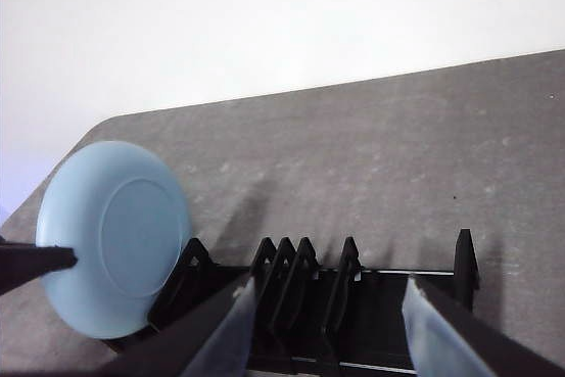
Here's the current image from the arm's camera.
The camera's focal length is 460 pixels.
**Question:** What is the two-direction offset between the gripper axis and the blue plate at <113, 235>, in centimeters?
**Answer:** 19.2 cm left; 10.8 cm down

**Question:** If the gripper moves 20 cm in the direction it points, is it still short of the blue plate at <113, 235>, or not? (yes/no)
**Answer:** Yes

